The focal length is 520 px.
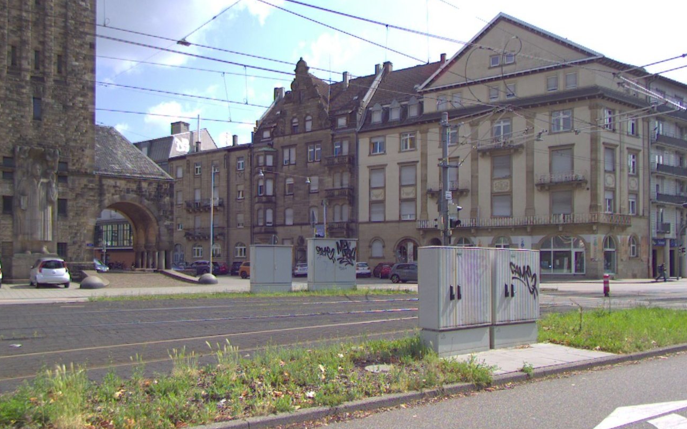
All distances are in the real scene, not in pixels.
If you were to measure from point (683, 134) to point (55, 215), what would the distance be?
2351 inches

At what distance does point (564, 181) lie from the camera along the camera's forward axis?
4973cm

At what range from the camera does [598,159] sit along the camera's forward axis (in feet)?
162

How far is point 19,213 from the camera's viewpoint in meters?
30.1

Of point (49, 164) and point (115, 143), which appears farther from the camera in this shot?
point (115, 143)

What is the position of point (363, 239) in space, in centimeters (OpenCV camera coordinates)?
(206, 274, 5845)

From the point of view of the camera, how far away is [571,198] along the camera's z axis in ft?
162

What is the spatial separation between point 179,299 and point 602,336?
36.1ft

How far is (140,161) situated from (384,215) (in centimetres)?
2888

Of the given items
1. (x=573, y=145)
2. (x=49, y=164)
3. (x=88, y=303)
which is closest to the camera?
(x=88, y=303)

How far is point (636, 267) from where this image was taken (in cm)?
5237

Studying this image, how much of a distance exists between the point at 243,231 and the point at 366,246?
17475 millimetres

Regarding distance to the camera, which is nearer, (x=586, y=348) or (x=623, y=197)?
(x=586, y=348)

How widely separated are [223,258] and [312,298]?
53.3 m

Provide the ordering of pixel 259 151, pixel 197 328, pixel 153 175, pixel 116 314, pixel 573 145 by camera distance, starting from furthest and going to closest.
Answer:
pixel 259 151
pixel 573 145
pixel 153 175
pixel 116 314
pixel 197 328

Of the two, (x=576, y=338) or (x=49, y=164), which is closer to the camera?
(x=576, y=338)

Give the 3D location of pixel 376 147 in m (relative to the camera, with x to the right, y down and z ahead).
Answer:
(3.41, -6.98, 59.01)

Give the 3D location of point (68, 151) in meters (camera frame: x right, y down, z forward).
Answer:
(-17.60, -3.95, 32.17)

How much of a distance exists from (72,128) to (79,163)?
7.08ft

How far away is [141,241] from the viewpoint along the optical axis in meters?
40.5

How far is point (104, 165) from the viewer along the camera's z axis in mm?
33686

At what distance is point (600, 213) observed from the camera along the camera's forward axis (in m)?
49.1

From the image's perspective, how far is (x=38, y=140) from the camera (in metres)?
31.1
